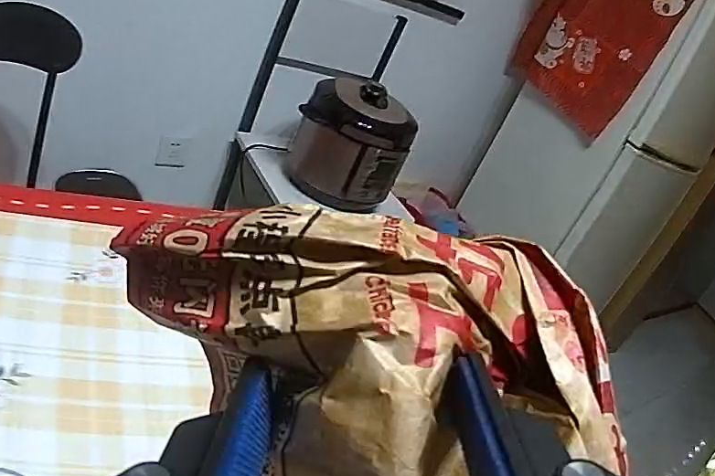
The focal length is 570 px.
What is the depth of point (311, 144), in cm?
129.0
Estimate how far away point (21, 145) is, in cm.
121.6
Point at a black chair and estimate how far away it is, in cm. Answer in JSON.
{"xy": [20, 38], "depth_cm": 82.6}
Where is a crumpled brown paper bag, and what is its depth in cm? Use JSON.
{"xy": [363, 307], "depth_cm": 10.9}
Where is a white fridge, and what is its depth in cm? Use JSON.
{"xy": [655, 104], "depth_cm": 131.5}
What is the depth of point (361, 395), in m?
0.10
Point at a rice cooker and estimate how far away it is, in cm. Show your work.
Pixel: (357, 146)
Edges: (301, 119), (401, 169)
Size in the image = √((401 - 301)² + (169 - 119)²) = 112 px
True size ≈ 25.9 cm
Distance from the camera = focal length · true size / size in the image = 570 · 25.9 / 112 = 131.8 cm
